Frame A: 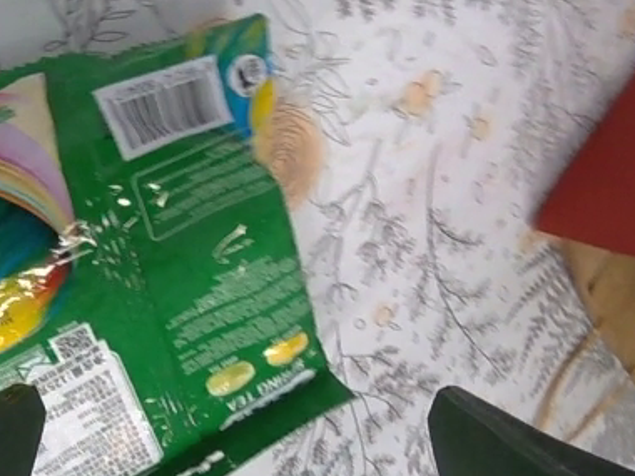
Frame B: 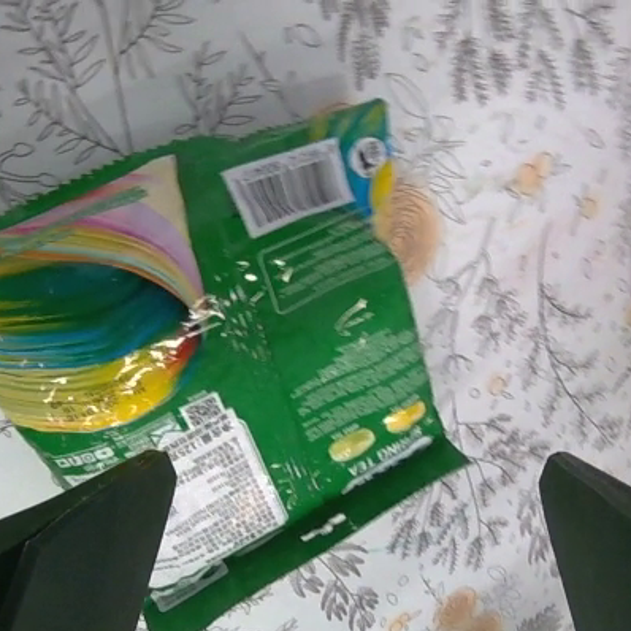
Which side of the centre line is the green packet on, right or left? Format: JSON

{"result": "left"}

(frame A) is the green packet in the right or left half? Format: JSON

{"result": "left"}

